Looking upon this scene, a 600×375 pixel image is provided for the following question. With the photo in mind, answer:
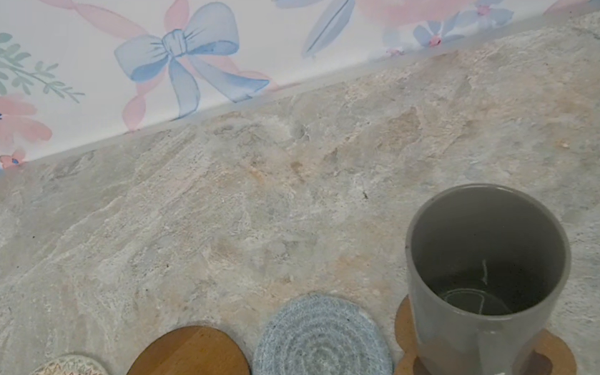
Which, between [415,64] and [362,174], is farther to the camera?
[415,64]

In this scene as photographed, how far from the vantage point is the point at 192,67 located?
560 mm

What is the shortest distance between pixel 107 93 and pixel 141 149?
0.08 m

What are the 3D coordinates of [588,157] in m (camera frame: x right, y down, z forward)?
(0.242, -0.023, 0.425)

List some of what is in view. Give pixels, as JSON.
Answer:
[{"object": "tall grey cup", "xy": [486, 293]}]

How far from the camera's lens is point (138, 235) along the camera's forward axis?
1.566ft

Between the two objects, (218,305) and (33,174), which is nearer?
(218,305)

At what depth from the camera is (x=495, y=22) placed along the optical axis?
22.74 inches

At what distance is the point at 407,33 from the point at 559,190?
0.816 ft

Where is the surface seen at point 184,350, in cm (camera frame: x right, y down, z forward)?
(-9.5, 12.3, 37.8)

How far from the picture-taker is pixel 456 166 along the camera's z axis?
44.9 centimetres

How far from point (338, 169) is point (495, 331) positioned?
0.26 metres

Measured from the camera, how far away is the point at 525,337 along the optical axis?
25.7cm

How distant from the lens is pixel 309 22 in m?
0.54

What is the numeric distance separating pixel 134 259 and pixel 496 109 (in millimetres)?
376

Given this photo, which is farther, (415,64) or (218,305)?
(415,64)

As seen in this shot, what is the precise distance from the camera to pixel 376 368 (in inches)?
13.61

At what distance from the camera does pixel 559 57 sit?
504mm
